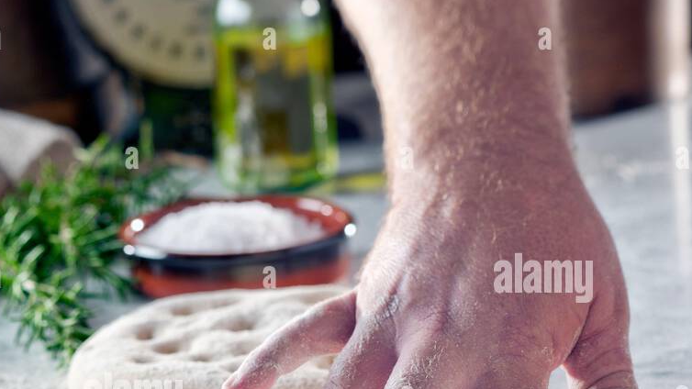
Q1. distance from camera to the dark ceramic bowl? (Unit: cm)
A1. 103.4

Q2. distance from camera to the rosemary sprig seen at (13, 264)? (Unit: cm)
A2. 104.6

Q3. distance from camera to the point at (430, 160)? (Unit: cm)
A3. 87.0

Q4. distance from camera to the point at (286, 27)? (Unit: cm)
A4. 118.5

